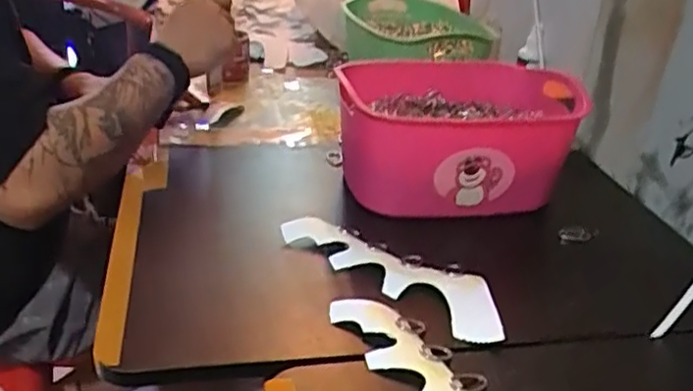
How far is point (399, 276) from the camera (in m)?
0.63
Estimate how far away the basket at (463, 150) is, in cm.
78.2
